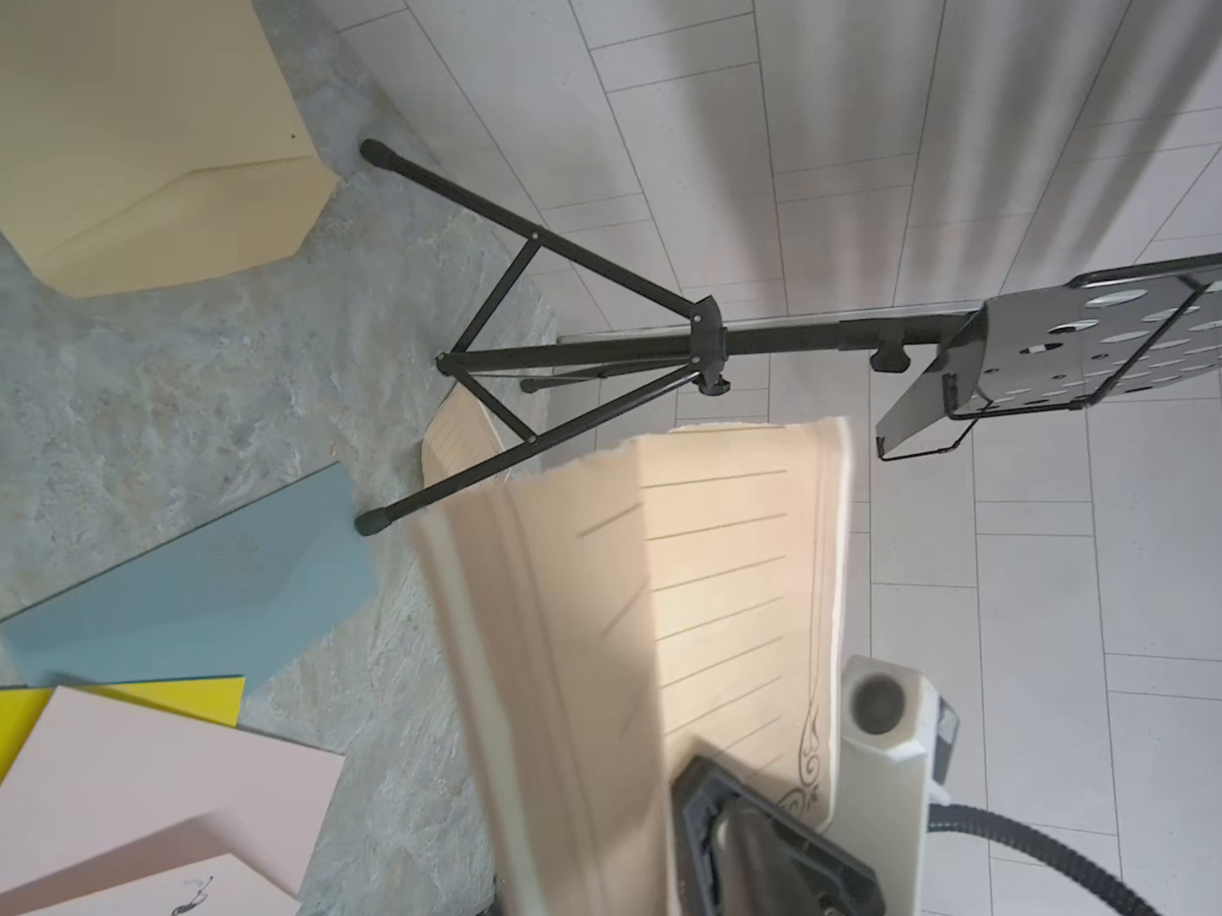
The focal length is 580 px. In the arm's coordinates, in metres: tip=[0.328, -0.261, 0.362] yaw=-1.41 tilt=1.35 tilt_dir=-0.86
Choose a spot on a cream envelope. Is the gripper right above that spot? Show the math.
Cream envelope: at (92, 125)
Spot straight below the gripper: left of the picture
Gap right in the picture ≈ 0.110 m
Gap up in the picture ≈ 0.250 m
Picture right, in the arm's axes = (cos(yaw), sin(yaw)) = (cos(-1.41), sin(-1.41)) = (0.160, -0.987)
Picture up, in the arm's axes = (-sin(yaw), cos(yaw)) = (0.987, 0.160)
Move = gap right × picture right + gap up × picture up = 0.110 × (0.160, -0.987) + 0.250 × (0.987, 0.160) = (0.264, -0.069) m
Target = tip + move = (0.328, -0.261) + (0.264, -0.069) = (0.592, -0.330) m
Length of the move = √(0.264² + (-0.069)²) = 0.273 m
Lined up (within 0.02 m)? 0.273 ≥ 0.02, so no
